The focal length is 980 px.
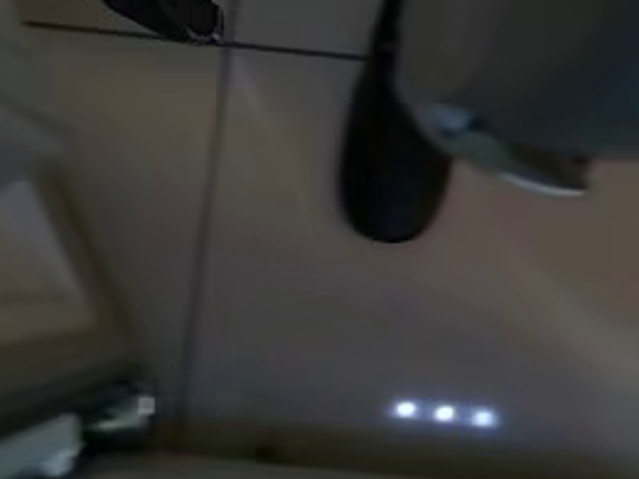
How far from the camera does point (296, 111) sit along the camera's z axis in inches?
23.83

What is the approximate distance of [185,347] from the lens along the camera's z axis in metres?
0.606

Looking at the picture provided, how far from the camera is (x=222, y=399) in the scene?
1.981ft

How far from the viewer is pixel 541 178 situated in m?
0.280

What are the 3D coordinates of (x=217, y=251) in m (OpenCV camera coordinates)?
(-0.060, 0.008, 0.606)

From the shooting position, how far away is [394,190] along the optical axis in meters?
0.584

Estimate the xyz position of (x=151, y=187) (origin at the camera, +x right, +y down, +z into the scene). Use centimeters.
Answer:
(-10.1, -3.1, 60.8)

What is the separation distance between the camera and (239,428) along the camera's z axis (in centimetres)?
60.3

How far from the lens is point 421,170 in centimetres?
58.2

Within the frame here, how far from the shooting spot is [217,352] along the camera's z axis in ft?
1.984

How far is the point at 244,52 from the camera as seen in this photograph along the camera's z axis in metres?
0.608

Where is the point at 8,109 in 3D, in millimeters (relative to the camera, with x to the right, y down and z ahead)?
(-75, -32, 243)

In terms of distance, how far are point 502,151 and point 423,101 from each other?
2.22 inches

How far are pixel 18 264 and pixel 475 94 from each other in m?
0.297
